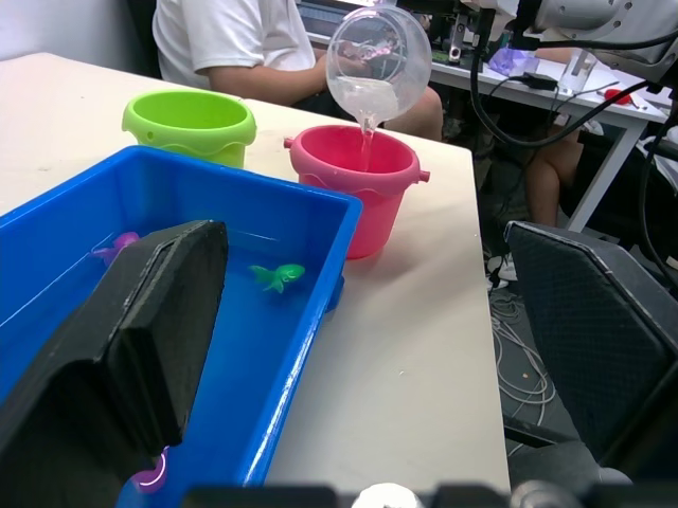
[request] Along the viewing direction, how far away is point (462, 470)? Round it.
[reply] ~0.23 m
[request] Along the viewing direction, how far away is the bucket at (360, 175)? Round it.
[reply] ~0.32 m
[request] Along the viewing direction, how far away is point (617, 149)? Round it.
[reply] ~1.09 m
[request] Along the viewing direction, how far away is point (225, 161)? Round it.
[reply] ~0.36 m
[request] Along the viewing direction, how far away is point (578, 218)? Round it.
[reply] ~1.24 m
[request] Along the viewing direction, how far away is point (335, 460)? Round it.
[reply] ~0.22 m
